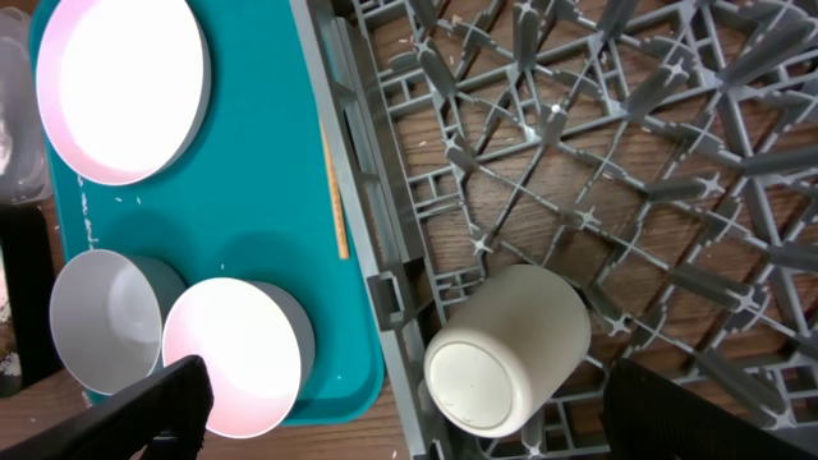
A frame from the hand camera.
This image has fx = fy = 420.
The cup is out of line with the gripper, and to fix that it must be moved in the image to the left.
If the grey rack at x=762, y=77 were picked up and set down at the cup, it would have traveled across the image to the left.
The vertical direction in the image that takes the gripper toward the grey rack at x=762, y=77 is up.
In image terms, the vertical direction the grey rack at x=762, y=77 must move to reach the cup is down.
